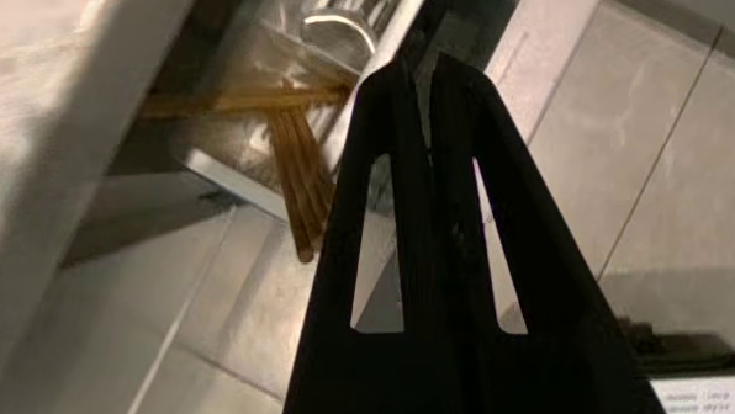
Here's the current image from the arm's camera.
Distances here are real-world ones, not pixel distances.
- how far point (601, 147) from point (553, 54)
- Approximately 83.3 cm.
- What's the camera's distance to point (601, 147)?
- Approximately 97.6 cm.
- At what distance from the camera does point (660, 217) appear?
- Approximately 98.8 cm.
- For this image, determine the depth of point (509, 77).
- Approximately 17.8 cm.
- Depth to point (553, 54), please.
- Approximately 18.0 cm.
- Any idea how far point (509, 77) is from point (660, 217)?
- Approximately 87.3 cm.
